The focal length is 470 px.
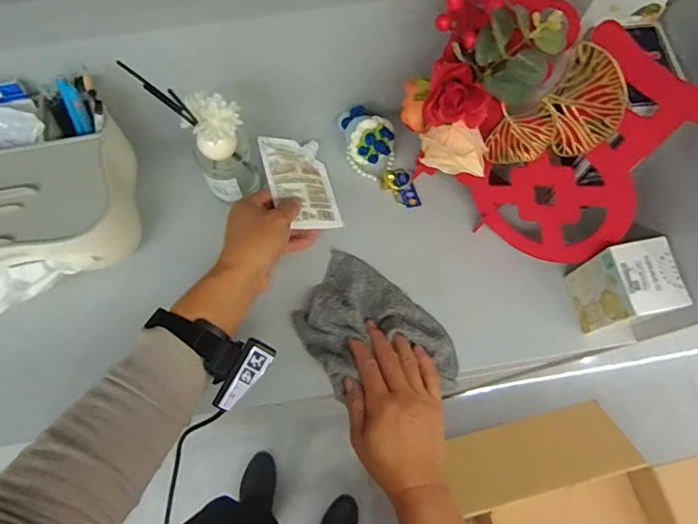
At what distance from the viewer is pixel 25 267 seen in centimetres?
45.8

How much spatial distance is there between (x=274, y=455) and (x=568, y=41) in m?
1.292

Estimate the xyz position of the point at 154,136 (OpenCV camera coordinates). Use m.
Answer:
(-0.237, -0.153, 0.574)

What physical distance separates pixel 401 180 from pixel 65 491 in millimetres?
444

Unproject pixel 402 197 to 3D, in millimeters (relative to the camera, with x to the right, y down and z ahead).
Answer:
(63, -77, 573)

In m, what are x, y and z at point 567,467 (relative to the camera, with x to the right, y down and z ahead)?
(0.525, 0.496, 1.140)

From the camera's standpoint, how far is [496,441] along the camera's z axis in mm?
1264

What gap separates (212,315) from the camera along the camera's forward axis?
1.367 ft

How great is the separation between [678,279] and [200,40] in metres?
0.505

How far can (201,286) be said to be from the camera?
0.421 meters

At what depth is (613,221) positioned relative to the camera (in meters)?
0.448

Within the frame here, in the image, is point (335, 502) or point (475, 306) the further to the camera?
point (335, 502)

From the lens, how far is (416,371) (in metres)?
0.482

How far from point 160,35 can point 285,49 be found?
12.2 cm

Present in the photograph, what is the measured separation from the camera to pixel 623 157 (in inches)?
16.27

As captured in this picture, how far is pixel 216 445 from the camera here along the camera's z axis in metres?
1.395

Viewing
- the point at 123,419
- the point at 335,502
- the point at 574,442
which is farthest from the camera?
the point at 335,502

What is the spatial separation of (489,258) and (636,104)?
9.87 inches

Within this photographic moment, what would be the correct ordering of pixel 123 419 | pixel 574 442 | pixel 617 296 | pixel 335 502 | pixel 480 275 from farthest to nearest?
pixel 335 502, pixel 574 442, pixel 480 275, pixel 617 296, pixel 123 419

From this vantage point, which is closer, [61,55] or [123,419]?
[123,419]

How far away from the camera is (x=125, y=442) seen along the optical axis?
0.359 m

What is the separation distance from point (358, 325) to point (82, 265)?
28.1 centimetres

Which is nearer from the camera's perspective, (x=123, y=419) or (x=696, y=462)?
(x=123, y=419)
